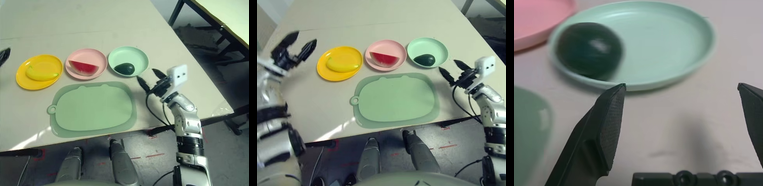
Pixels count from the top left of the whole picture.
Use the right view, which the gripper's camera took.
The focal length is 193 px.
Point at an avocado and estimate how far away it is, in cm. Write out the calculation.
Pixel: (588, 49)
Edge pixels: (559, 37), (619, 61)
Span in pixels = sqrt((619 - 559)**2 + (61 - 37)**2) = 65 px
Real span ~ 5.5 cm
Depth = focal length * real span / span in pixels = 193 * 5.5 / 65 = 16.3 cm
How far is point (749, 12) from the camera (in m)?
0.320
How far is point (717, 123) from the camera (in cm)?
16.7
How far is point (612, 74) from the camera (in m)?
0.186
